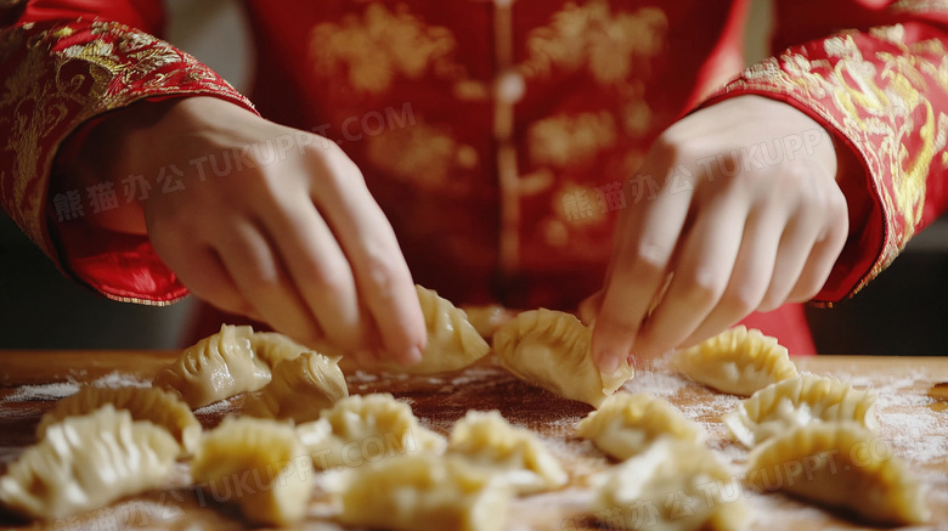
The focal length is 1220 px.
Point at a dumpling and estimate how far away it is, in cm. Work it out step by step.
Location: (840, 473)
Opposite edges: (755, 448), (923, 497)
Size in the image = √((923 - 755)² + (497 - 448)²) = 175 px
Real size ≈ 7.3 cm
Depth = focal length · real size / size in the image = 1220 · 7.3 / 175 = 50.9 cm
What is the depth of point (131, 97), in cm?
59.7
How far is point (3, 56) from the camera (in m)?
0.711
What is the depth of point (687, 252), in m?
0.556
